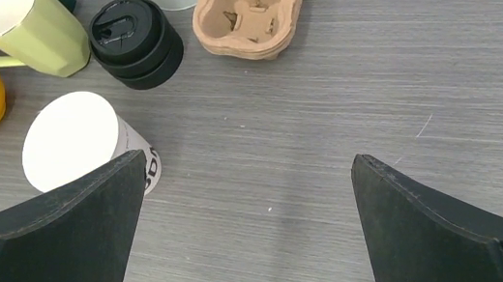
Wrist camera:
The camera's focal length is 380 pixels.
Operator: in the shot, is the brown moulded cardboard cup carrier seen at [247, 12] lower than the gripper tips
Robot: no
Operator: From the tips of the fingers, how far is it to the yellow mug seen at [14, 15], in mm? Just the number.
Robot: 349
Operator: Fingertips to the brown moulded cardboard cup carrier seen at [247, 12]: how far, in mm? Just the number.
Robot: 307
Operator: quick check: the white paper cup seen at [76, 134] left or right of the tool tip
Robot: left
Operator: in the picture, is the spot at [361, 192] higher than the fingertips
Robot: no
